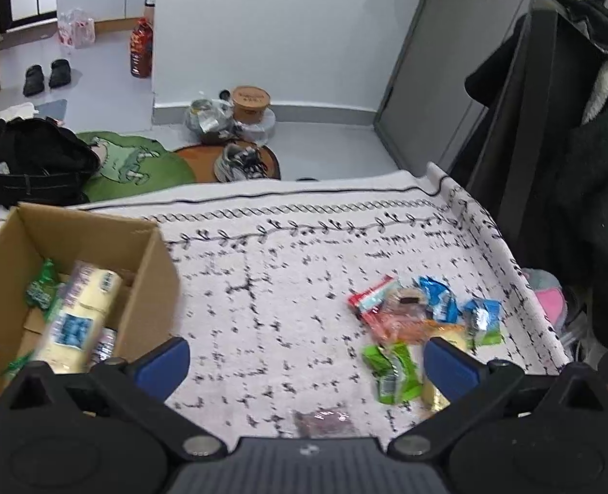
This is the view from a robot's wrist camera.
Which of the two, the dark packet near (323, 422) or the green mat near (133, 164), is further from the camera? green mat
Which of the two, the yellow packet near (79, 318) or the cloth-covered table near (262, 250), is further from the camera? cloth-covered table
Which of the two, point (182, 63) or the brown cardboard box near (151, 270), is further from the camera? point (182, 63)
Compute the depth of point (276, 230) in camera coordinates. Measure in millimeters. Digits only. 390
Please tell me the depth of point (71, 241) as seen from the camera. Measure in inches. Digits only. 10.7
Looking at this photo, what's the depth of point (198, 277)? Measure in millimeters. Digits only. 347
